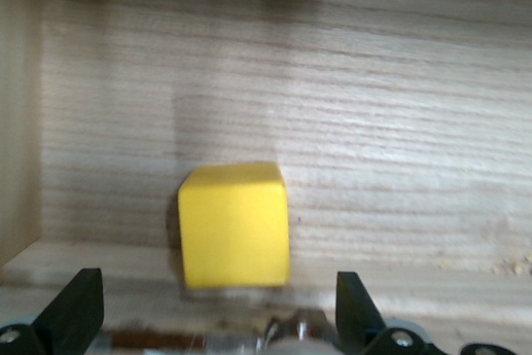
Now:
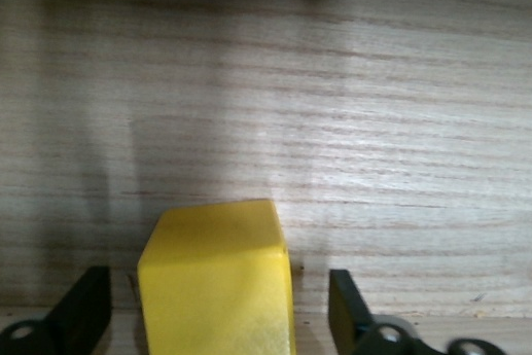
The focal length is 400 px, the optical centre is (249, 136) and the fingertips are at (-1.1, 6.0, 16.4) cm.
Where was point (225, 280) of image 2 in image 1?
[239, 204]
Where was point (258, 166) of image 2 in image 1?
[267, 136]
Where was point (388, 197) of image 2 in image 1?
[368, 164]
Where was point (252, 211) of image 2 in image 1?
[261, 167]
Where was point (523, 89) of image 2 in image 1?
[473, 83]
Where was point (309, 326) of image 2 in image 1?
[303, 264]
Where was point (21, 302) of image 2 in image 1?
[82, 236]
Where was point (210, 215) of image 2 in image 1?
[229, 168]
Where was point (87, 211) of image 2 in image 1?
[136, 166]
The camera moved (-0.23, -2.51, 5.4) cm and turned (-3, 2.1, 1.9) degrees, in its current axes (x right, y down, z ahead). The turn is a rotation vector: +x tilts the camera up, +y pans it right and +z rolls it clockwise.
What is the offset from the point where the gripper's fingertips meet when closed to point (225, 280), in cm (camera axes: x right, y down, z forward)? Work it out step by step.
Same point in image 1: (239, 204)
Lens distortion: small
Without the rotation = (239, 204) rotated by (3, -2.1, -1.9) degrees = (226, 183)
Shift in y = 183 - 280 = -97 px
Pixels from centre = 183 - 136 = 47 px
Depth = (focal length × move down - pixels from centre × move ahead) / shift = (400 × (-2.51) - 47 × 5.4) / (-97) = (-1004 - 253.8) / (-97) = -1257.8 / (-97) = 13.0 cm
Right of the camera = (x - centre x) × depth / focal length = (225 - 249) × 13.0 / 400 = -0.8 cm
Down from the camera = (y - centre y) × depth / focal length = (280 - 136) × 13.0 / 400 = 4.7 cm
From the fingertips = (right, down, depth) - fingertips = (-0.8, 4.7, 13.0) - (-1.1, 6.0, 16.4) = (0.3, -1.3, -3.4) cm
Between the fingers? maybe
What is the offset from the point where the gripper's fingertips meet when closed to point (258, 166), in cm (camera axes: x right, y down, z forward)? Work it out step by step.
Same point in image 1: (267, 136)
Lens distortion: small
Without the rotation = (267, 136) rotated by (3, -2.1, -1.9) degrees = (252, 115)
Shift in y = 115 - 166 = -51 px
Pixels from centre = 115 - 136 = -21 px
Depth = (focal length × move down - pixels from centre × move ahead) / shift = (400 × (-2.51) - (-21) × 5.4) / (-51) = (-1004 - (-113.4)) / (-51) = -890.6 / (-51) = 17.5 cm
Right of the camera = (x - centre x) × depth / focal length = (258 - 249) × 17.5 / 400 = 0.4 cm
Down from the camera = (y - centre y) × depth / focal length = (166 - 136) × 17.5 / 400 = 1.3 cm
From the fingertips = (right, down, depth) - fingertips = (0.4, 1.3, 17.5) - (-1.1, 6.0, 16.4) = (1.5, -4.7, 1.1) cm
Between the fingers? no
